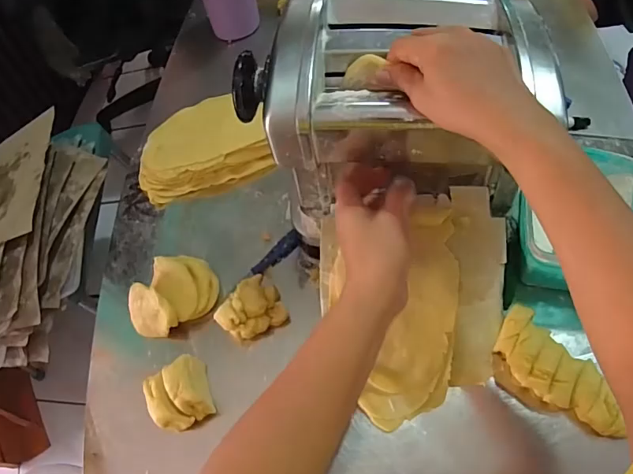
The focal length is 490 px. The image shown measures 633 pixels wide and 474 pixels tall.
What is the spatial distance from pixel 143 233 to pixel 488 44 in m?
0.431

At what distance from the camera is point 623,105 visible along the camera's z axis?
58.6 centimetres

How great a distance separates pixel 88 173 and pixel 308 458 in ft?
2.471

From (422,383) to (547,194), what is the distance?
0.238 m

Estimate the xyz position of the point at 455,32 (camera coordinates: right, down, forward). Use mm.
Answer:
(86, -139, 293)

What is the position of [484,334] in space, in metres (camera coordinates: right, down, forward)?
(0.158, 0.091, 0.433)

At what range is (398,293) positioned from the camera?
0.357m

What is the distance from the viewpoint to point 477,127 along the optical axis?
0.287m

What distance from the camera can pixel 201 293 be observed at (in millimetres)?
489

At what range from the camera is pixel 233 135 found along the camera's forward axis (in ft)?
1.855

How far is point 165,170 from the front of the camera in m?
0.555

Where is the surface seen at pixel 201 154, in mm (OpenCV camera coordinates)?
(-136, -99, 556)

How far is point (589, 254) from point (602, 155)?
25.8 cm

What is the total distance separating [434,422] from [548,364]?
12.0cm

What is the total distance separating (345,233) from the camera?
0.376 meters

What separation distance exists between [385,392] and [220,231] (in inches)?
10.04

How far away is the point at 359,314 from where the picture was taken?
0.338 m

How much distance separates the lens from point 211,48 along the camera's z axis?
726 mm
